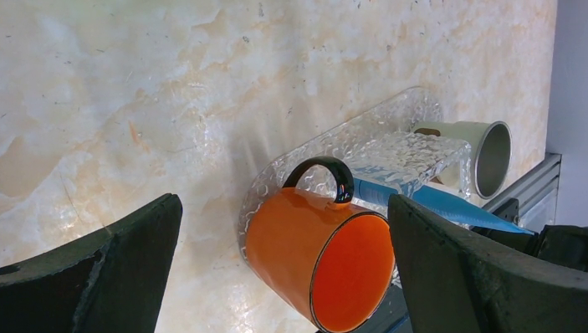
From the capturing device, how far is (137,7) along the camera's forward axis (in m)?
0.214

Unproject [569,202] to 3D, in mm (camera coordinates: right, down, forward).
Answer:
(580, 75, 775)

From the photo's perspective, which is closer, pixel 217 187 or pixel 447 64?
pixel 217 187

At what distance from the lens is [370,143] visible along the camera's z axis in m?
0.366

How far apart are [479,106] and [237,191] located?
0.388 m

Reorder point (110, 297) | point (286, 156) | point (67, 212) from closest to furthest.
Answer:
point (110, 297) → point (67, 212) → point (286, 156)

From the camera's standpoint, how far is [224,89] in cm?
26.0

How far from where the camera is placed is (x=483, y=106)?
1.677 feet

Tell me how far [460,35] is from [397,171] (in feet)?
0.827

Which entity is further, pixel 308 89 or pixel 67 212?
pixel 308 89

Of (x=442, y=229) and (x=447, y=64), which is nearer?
(x=442, y=229)

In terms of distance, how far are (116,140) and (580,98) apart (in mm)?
823

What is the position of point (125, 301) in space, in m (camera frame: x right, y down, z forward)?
(-0.046, 0.037, 0.097)

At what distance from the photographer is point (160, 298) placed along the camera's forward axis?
0.126 meters

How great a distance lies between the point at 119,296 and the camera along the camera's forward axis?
0.307 feet

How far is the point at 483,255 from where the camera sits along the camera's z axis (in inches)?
3.38

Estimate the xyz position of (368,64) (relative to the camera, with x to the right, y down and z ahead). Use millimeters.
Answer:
(72, -99, 349)

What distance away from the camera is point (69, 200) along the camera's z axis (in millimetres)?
211

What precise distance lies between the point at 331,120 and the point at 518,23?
0.396m

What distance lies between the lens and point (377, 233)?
0.268m

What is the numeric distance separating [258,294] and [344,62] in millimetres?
221

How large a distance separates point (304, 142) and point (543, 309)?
26.2 centimetres

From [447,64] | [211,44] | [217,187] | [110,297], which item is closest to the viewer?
[110,297]
